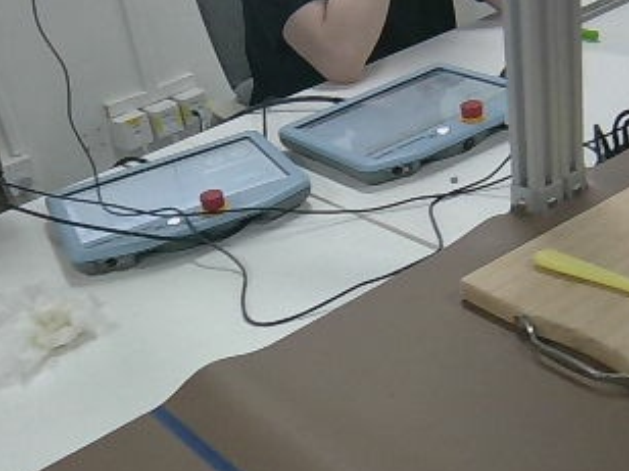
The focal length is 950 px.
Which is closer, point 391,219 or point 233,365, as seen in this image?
point 233,365

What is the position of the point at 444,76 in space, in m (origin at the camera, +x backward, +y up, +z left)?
(-1.366, 0.223, -0.183)

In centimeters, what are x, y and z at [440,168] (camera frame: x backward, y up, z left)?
(-117.3, 8.1, -15.3)

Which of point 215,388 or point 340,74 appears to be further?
point 340,74

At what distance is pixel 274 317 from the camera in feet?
3.116

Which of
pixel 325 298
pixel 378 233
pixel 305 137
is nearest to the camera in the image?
pixel 325 298

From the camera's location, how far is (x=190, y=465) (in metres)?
0.613

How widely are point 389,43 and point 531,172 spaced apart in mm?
829

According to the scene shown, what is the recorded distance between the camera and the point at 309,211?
1.138 metres

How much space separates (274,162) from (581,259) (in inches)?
21.86

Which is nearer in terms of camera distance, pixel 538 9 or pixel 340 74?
pixel 538 9

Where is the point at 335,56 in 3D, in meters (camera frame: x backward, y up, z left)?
(-1.473, 0.271, -0.032)

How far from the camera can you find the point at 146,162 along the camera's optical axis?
1260 mm

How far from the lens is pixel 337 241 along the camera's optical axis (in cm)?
106.0

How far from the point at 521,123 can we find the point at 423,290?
0.164 m

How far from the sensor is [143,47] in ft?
8.706

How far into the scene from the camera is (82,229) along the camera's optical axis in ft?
3.773

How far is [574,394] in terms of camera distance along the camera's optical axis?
61.3 cm

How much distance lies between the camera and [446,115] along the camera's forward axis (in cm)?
124.1

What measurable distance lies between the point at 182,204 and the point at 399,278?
0.435 m

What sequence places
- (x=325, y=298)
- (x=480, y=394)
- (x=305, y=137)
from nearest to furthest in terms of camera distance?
(x=480, y=394), (x=325, y=298), (x=305, y=137)

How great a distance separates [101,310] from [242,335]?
166 mm

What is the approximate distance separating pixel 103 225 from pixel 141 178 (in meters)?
0.111
